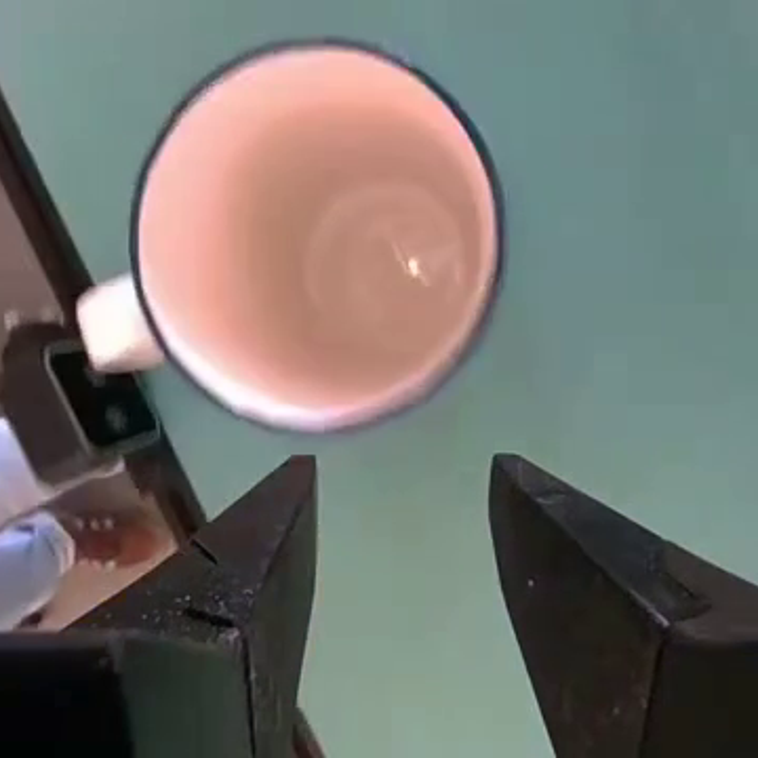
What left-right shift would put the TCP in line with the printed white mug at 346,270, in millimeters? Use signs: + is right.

-13

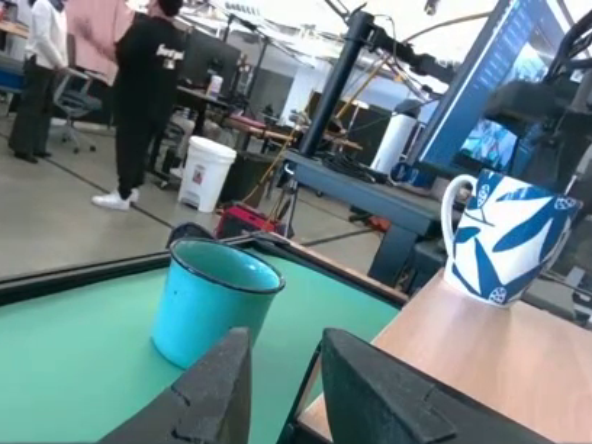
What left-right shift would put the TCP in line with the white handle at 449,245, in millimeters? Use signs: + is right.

178

